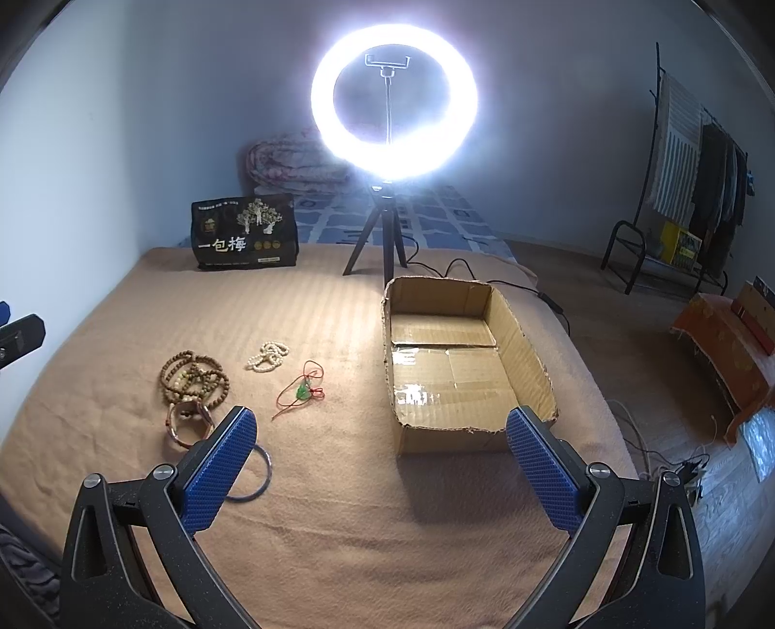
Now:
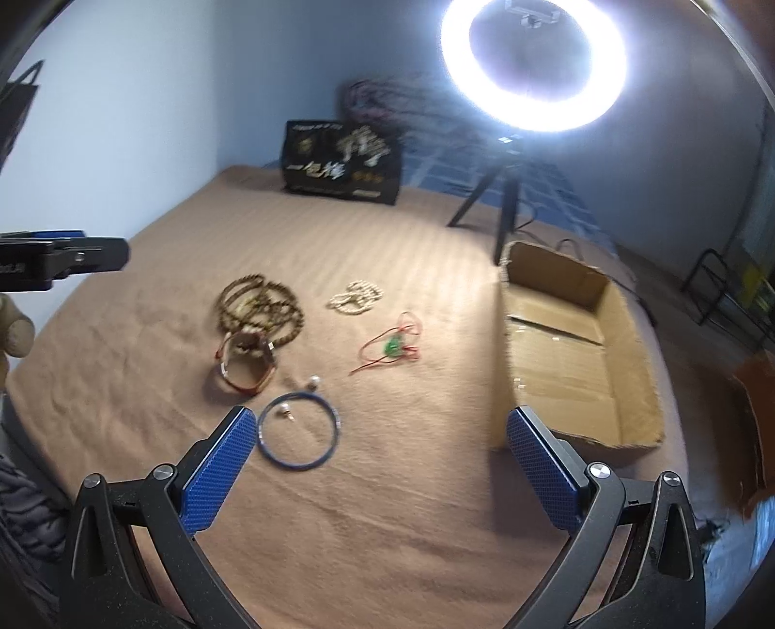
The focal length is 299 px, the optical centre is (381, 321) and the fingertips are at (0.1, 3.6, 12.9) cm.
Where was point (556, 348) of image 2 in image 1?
[450, 360]
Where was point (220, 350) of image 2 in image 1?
[168, 419]
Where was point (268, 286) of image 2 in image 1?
[196, 360]
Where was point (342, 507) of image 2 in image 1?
[285, 523]
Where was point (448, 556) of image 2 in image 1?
[381, 548]
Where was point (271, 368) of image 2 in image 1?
[209, 427]
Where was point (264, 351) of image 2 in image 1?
[202, 414]
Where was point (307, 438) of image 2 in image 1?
[248, 475]
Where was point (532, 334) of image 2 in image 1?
[424, 354]
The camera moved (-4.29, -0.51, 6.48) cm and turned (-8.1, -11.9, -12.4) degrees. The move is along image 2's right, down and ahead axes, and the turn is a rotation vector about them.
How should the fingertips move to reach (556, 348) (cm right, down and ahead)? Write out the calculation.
Match in image 1: (450, 360)
Lens distortion: too large to triangulate
Depth ≈ 30.3 cm
Right of the camera ≈ 20.3 cm
Down from the camera ≈ 3.1 cm
From the fingertips = (right, down, depth) − fingertips = (20.3, 3.1, 30.3) − (0.1, 3.6, 12.9) = (20.2, -0.5, 17.4) cm
Is that point where the fingertips would close? no
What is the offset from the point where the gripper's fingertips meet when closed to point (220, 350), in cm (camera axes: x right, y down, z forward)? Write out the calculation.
Match in image 1: (168, 419)
Lens distortion: too large to triangulate
Depth ≈ 24.8 cm
Right of the camera ≈ -15.0 cm
Down from the camera ≈ 2.7 cm
From the fingertips = (right, down, depth) − fingertips = (-15.0, 2.7, 24.8) − (0.1, 3.6, 12.9) = (-15.1, -0.9, 11.9) cm
Is that point where the fingertips would close? no
